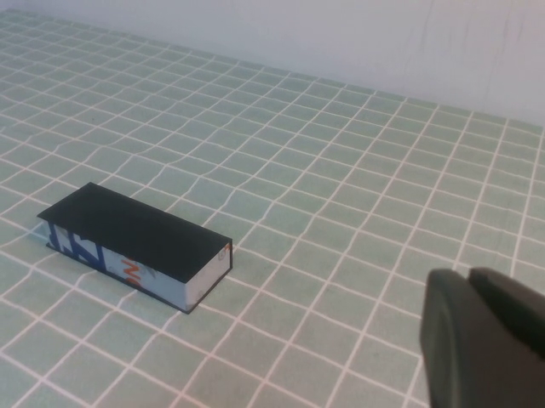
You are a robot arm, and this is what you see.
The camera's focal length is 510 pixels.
(1) What's the biggest dimension of the case located at (x=140, y=245)? Roughly is fine. Spell it out.
Solution: Seventeen centimetres
(2) Is the case located at (x=140, y=245) small enough across to fit a 18 centimetres opening?
Solution: Yes
(3) What is the distance between the camera and the case located at (x=140, y=245)? Roughly is fine. Spell it out.
Solution: Forty-six centimetres
